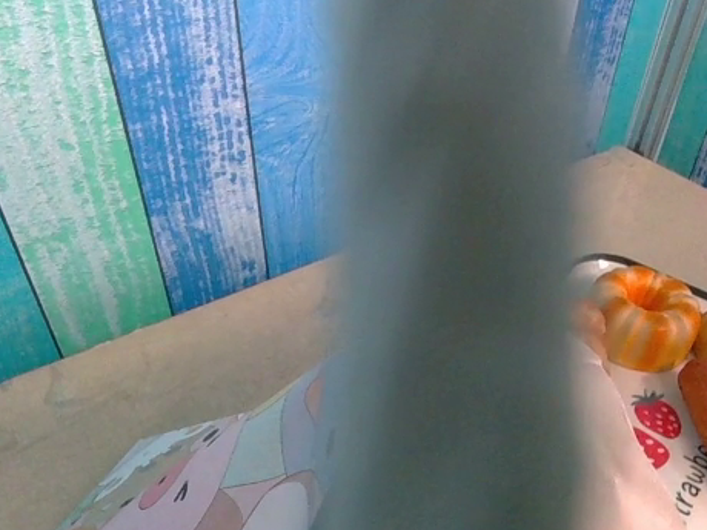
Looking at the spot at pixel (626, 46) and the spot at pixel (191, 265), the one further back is the spot at pixel (626, 46).
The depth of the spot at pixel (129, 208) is 0.472 m.
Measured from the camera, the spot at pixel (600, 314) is 0.475 m away.
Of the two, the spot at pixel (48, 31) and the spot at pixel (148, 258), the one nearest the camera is the spot at pixel (48, 31).
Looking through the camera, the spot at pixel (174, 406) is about 0.448 m away.
